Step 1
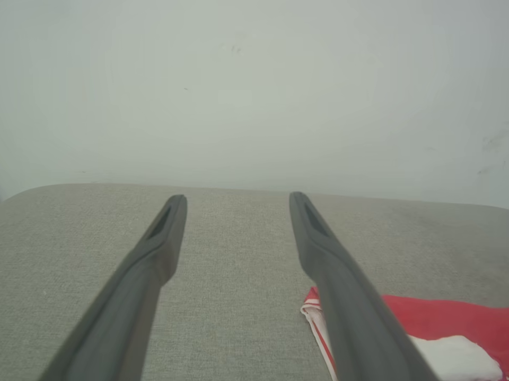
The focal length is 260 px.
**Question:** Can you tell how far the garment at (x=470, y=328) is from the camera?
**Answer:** 27.1 cm

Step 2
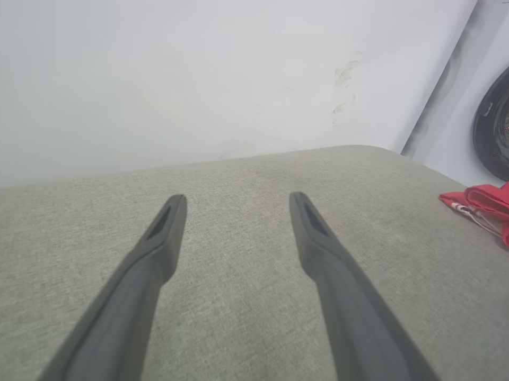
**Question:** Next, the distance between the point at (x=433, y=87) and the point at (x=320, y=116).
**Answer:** 54.7 cm

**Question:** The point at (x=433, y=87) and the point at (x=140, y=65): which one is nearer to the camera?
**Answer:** The point at (x=140, y=65)

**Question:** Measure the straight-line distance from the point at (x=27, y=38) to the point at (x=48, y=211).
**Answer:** 25.4 cm

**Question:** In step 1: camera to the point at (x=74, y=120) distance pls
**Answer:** 60.5 cm

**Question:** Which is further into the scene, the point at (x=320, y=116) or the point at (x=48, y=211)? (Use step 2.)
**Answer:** The point at (x=320, y=116)

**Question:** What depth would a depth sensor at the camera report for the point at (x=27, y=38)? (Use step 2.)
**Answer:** 30.7 cm

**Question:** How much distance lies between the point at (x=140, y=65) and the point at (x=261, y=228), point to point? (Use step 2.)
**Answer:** 33.4 cm

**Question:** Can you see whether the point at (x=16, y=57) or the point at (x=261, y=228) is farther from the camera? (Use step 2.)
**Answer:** The point at (x=16, y=57)

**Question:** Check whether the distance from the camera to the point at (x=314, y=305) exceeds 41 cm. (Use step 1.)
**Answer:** No

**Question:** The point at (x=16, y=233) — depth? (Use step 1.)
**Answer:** 35.2 cm

